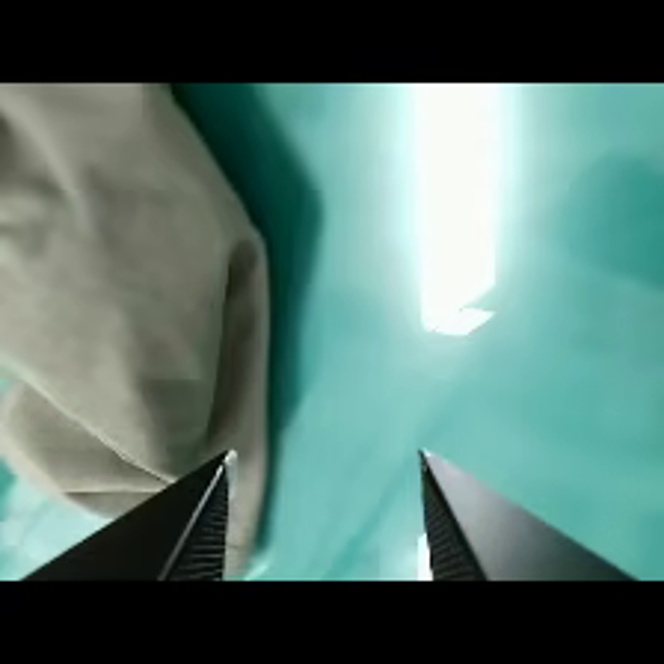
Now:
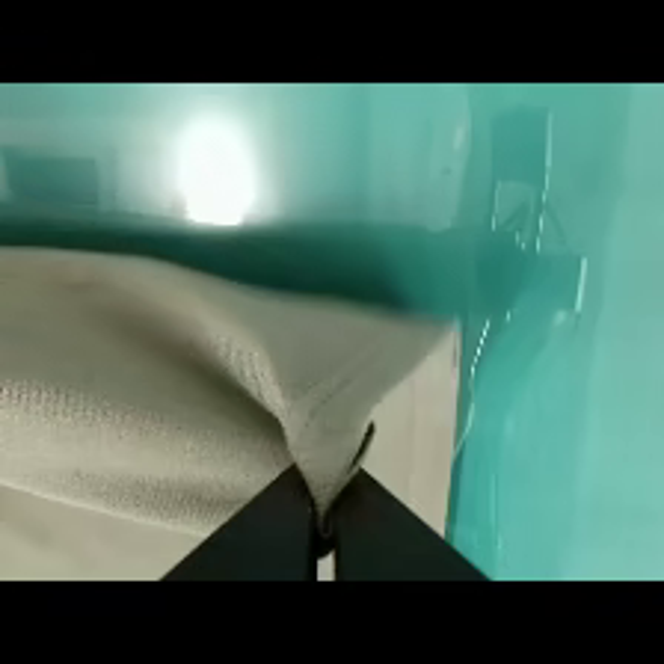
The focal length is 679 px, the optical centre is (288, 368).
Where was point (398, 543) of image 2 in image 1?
on the gripper
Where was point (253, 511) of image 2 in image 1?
on the gripper
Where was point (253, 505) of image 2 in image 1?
on the gripper
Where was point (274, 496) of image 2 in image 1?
on the gripper
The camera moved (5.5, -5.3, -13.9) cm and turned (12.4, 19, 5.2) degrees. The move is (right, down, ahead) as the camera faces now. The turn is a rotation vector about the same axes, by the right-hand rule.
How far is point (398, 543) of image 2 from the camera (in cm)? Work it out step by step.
In image 1: it moves with the camera, so can't triangulate
Depth ≈ 11.4 cm
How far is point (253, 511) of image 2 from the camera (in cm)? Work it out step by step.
In image 1: it moves with the camera, so can't triangulate
Depth ≈ 12.9 cm
